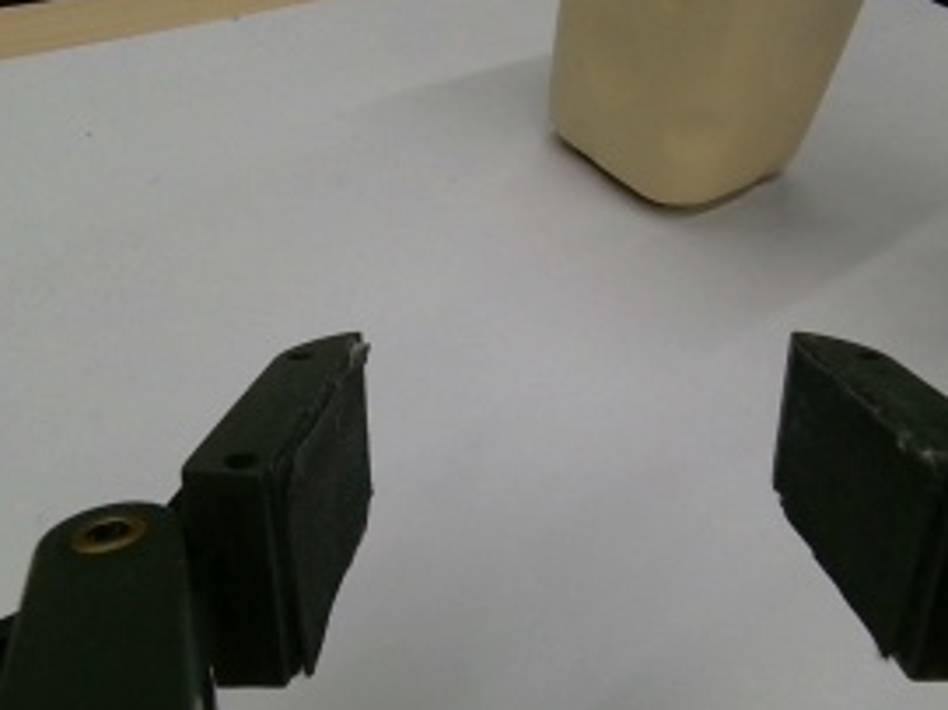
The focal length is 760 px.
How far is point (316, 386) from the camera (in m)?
0.090
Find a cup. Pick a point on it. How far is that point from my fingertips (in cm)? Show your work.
Where the fingertips would meet: pixel (561, 359), depth ≈ 10.8 cm
Cup: pixel (697, 78), depth ≈ 24.4 cm
Ahead = object depth - fingertip depth = 24.4 - 10.8 = 13.6 cm
Right of the fingertips ≈ 5.0 cm
Down from the fingertips ≈ -9.6 cm
Distance = sqrt(ahead^2 + right^2 + down^2) = sqrt(13.6^2 + 5.0^2 + (-9.6)^2) = 17.4 cm
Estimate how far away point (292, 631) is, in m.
0.076
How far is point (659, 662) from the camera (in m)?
0.168
